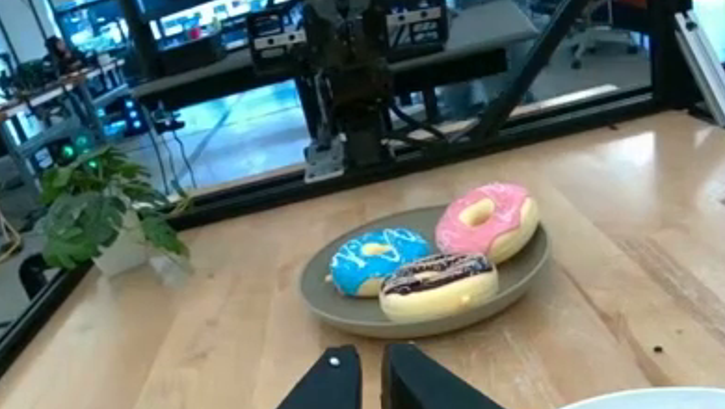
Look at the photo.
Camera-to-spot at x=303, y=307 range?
50.1 centimetres
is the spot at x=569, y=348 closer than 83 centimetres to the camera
yes
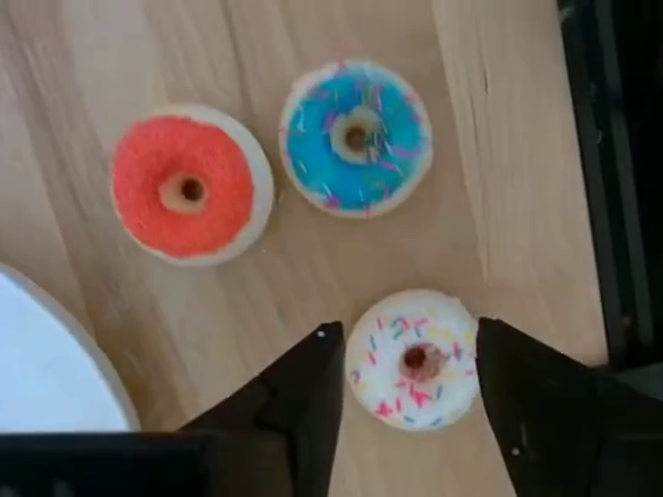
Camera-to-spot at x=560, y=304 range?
16.4 centimetres
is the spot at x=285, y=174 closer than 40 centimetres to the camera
yes
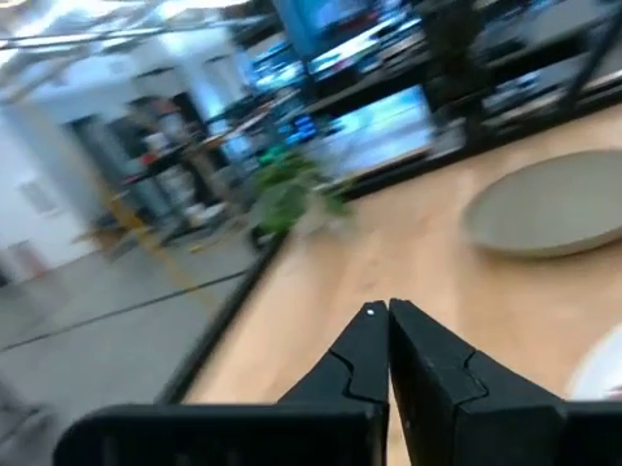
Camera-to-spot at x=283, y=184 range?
70.4 centimetres
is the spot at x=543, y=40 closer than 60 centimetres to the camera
no
